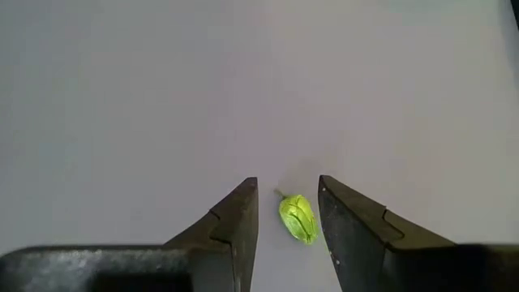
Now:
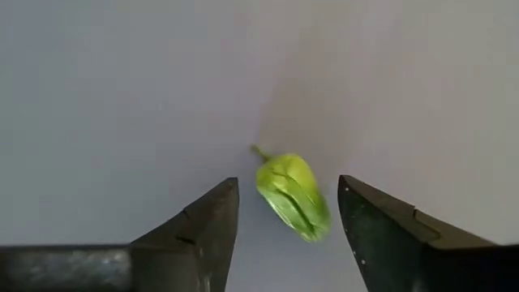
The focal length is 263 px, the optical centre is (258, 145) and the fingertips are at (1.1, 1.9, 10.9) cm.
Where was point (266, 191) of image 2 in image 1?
[285, 214]
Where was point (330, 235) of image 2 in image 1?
[318, 240]
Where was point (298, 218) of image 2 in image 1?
[301, 230]
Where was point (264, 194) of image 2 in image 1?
[283, 216]
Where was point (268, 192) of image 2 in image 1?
[285, 214]
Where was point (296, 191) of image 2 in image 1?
[301, 214]
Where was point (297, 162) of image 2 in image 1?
[302, 199]
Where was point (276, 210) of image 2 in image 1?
[288, 227]
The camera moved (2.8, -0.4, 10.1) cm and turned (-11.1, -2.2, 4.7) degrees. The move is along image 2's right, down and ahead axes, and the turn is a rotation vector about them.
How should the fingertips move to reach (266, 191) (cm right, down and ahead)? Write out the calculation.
In image 1: (285, 214)
Lens distortion: small
With the camera's turn undone = (285, 214) rotated by (11.1, 2.2, -4.7) degrees = (298, 159)
Disparity in x = 298 - 266 = 32 px
Pixels from centre = 298 - 258 = 40 px
Depth = (focal length * move right - pixels from centre * move ahead) / disparity = (263 * 2.8 - 40 * 10.1) / 32 = (736.4 - 404) / 32 = 332.4 / 32 = 10.4 cm
Right of the camera = (x - centre x) * depth / focal length = (266 - 258) * 10.4 / 263 = 0.3 cm
Down from the camera = (y - centre y) * depth / focal length = (191 - 145) * 10.4 / 263 = 1.8 cm
From the fingertips = (right, down, depth) - fingertips = (0.3, 1.8, 10.4) - (1.1, 1.9, 10.9) = (-0.8, -0.1, -0.5) cm
Between the fingers? yes
